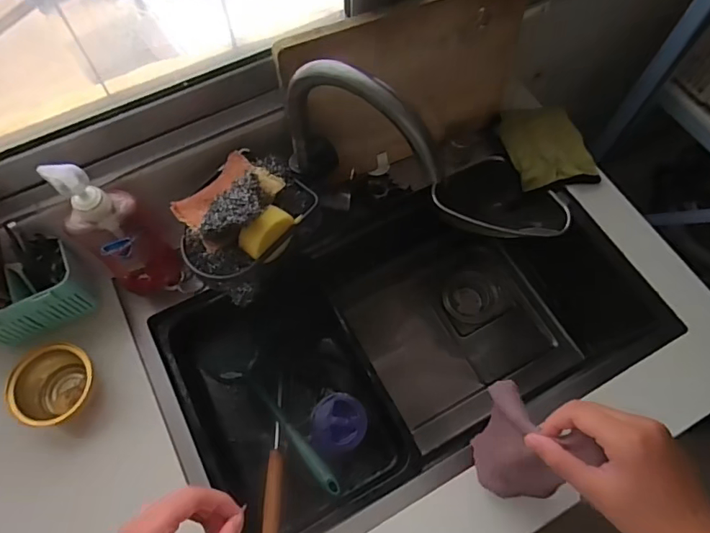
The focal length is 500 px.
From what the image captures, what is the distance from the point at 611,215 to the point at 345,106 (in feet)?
1.436

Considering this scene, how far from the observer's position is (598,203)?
0.761 metres

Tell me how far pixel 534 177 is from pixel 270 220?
0.431 metres

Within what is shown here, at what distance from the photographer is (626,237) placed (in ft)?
2.410

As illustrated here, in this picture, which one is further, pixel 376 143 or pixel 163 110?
pixel 376 143

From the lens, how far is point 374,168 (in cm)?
75.8

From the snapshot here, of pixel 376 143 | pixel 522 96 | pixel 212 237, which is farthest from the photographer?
pixel 522 96

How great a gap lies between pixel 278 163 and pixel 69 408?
15.39 inches

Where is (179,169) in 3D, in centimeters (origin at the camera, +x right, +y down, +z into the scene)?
(-22.3, -12.3, 63.2)

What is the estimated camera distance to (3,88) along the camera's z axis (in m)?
0.792

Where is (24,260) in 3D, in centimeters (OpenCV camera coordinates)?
(-40.2, -0.7, 60.3)

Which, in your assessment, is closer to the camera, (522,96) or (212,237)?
(212,237)

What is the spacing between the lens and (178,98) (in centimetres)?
58.6

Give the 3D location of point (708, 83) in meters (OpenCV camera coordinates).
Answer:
(0.593, -0.308, 0.833)

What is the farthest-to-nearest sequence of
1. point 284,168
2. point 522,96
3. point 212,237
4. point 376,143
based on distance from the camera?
1. point 522,96
2. point 376,143
3. point 284,168
4. point 212,237

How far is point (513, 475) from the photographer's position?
475 millimetres

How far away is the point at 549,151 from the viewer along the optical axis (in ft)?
2.495

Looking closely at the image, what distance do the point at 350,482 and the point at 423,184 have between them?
1.491 feet

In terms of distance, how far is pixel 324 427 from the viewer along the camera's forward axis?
0.705 m

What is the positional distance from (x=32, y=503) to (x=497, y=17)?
99.8cm

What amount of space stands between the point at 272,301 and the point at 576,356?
0.530 metres

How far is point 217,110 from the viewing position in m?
0.611

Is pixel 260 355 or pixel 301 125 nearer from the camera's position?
pixel 301 125
